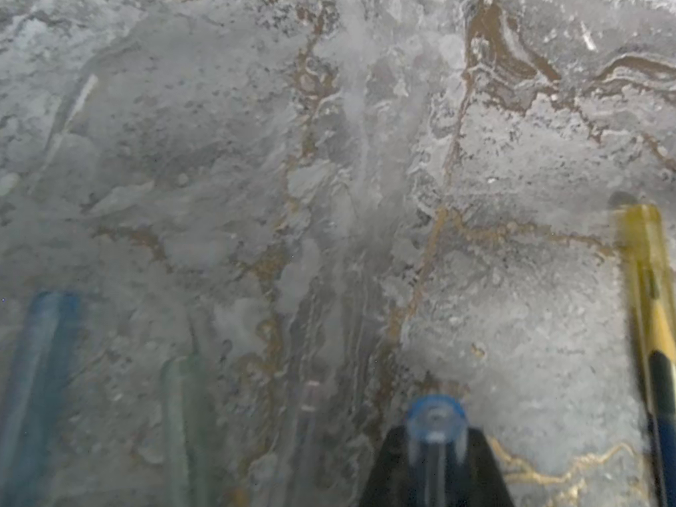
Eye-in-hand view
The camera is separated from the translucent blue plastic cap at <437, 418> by 101 mm.
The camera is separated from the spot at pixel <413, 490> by 94 mm.
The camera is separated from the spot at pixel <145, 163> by 115 mm.
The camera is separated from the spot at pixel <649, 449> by 97 mm.
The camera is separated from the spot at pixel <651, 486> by 97 mm.
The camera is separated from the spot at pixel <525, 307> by 102 mm.
